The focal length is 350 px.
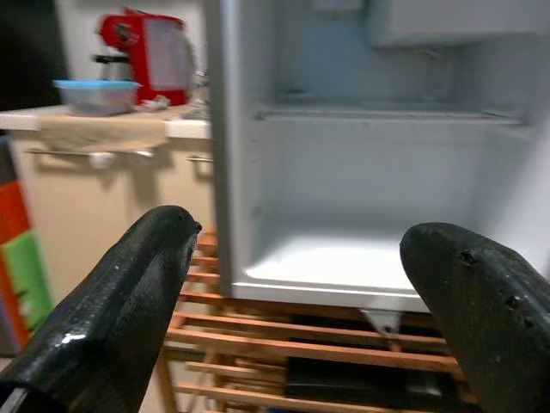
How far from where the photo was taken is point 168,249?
8.1cm

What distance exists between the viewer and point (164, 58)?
3.585 ft

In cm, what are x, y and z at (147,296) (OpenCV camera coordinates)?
(-2.5, 1.9, 6.9)

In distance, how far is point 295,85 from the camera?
2.124 feet

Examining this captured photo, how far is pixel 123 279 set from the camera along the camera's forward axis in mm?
64

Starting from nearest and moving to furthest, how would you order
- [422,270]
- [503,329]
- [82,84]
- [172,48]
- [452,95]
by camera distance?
1. [503,329]
2. [422,270]
3. [452,95]
4. [82,84]
5. [172,48]

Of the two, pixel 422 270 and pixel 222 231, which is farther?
pixel 222 231

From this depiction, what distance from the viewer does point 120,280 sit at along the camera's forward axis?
0.064 m

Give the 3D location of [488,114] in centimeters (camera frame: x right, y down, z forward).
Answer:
(29.7, -12.4, 48.2)

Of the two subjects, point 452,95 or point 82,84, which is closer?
point 452,95

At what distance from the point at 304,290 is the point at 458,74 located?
0.469 m

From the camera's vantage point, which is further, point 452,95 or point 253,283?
point 452,95

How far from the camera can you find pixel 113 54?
3.697 ft

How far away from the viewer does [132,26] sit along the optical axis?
1027 mm

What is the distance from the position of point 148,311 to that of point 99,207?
94.6 cm

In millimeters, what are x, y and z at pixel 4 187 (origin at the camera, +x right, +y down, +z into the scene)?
(-722, -43, 924)

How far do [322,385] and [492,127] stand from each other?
0.444 m

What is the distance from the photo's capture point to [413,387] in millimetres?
507

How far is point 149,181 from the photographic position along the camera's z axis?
34.21 inches

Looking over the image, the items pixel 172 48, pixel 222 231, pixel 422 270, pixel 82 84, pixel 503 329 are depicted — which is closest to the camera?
pixel 503 329

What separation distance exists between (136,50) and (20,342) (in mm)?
903

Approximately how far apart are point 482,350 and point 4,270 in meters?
1.144

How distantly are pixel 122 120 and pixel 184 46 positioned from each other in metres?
0.467
